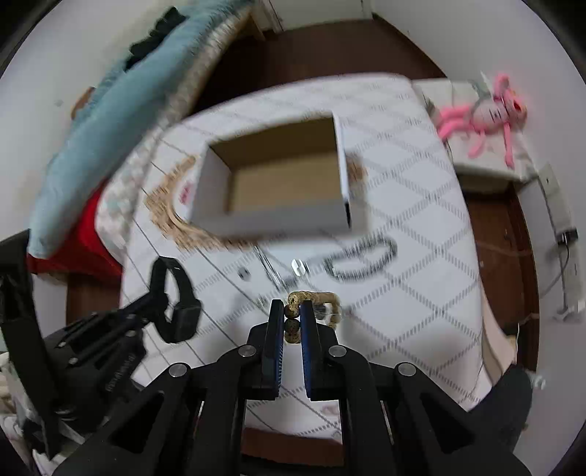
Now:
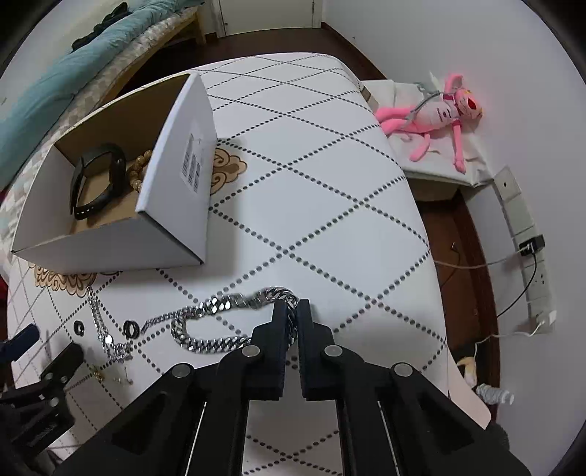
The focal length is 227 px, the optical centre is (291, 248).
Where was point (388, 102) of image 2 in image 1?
[447, 102]
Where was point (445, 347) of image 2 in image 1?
[479, 282]
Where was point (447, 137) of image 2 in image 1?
[499, 134]
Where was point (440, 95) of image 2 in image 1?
[491, 96]
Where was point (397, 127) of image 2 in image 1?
[456, 127]
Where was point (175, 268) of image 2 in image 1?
[330, 229]
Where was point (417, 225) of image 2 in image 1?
[463, 209]
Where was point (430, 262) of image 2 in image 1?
[470, 231]
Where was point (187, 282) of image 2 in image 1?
[339, 236]
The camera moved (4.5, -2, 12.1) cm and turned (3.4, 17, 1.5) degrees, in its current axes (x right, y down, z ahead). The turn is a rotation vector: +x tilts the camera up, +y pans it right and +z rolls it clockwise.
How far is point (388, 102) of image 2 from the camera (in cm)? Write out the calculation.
In image 1: (447, 102)
Lens distortion: too large to triangulate
Depth ≈ 55.0 cm
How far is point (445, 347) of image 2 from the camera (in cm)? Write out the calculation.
In image 1: (479, 282)
Lens distortion: too large to triangulate
Depth ≈ 11.5 cm
